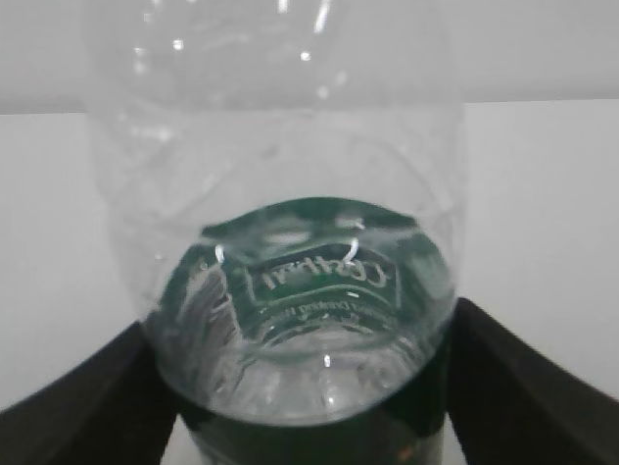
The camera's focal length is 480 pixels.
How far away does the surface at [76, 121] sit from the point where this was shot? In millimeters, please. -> ~375 millimeters
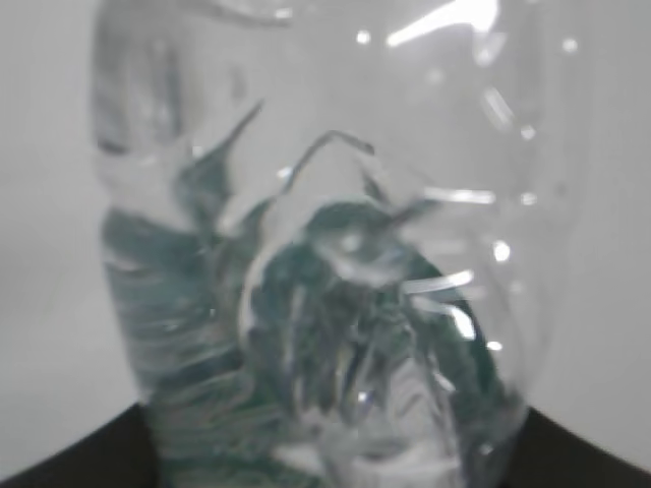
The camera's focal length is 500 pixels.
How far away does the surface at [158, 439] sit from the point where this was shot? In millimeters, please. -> ~69 millimeters
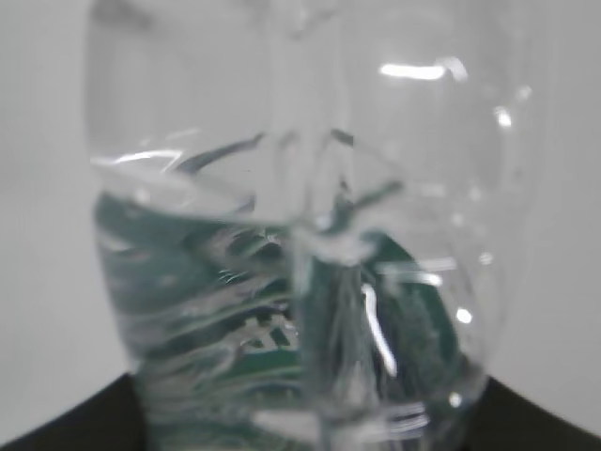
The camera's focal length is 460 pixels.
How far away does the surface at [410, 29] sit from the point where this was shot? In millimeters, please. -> ~324 millimeters
